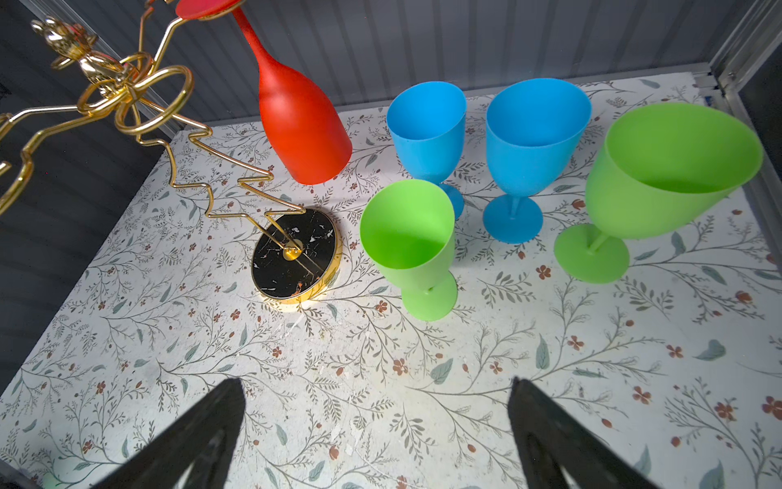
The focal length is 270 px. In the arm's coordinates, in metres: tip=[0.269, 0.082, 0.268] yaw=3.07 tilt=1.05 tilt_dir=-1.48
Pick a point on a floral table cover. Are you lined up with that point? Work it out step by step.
Floral table cover: at (376, 393)
Spot straight below the gripper: (436, 411)
Error right in the picture ≈ -0.070 m
Error up in the picture ≈ 0.020 m
Picture right, in the arm's axes = (cos(yaw), sin(yaw)) = (cos(3.07), sin(3.07)) = (-0.997, 0.072)
Picture up, in the arm's axes = (-sin(yaw), cos(yaw)) = (-0.072, -0.997)
Move = error right * picture right + error up * picture up = -0.070 * (-0.997, 0.072) + 0.020 * (-0.072, -0.997) = (0.068, -0.025) m
New position = tip + move = (0.269, 0.082) + (0.068, -0.025) = (0.337, 0.057) m
Distance to move = sqrt(0.068^2 + (-0.025)^2) = 0.072 m
Lined up (within 0.02 m)? 0.072 >= 0.02, so no
